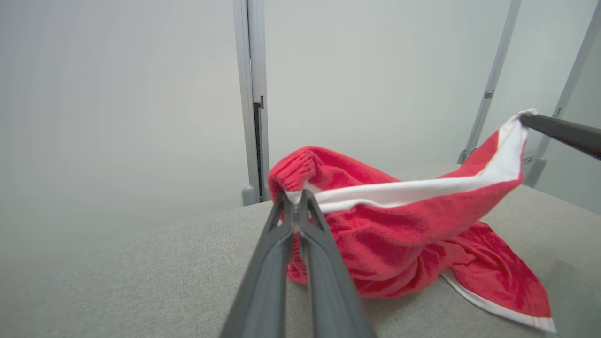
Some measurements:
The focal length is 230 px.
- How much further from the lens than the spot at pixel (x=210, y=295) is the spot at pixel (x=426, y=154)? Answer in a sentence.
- From the camera, the spot at pixel (x=426, y=154) is more distant than the spot at pixel (x=210, y=295) by 722 millimetres.
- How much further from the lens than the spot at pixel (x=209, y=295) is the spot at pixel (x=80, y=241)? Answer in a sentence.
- From the camera, the spot at pixel (x=80, y=241) is more distant than the spot at pixel (x=209, y=295) by 304 millimetres.
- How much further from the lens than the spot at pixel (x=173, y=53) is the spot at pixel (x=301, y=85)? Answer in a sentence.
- From the camera, the spot at pixel (x=301, y=85) is more distant than the spot at pixel (x=173, y=53) by 146 millimetres.
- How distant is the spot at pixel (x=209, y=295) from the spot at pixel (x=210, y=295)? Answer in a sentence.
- The distance of the spot at pixel (x=210, y=295) from the spot at pixel (x=209, y=295) is about 1 millimetre.
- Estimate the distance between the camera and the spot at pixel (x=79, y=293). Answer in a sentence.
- The distance from the camera to the spot at pixel (x=79, y=293) is 258 millimetres.
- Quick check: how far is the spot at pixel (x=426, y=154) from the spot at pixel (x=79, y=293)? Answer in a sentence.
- As the crow flies, the spot at pixel (x=426, y=154) to the spot at pixel (x=79, y=293) is 1100 millimetres.
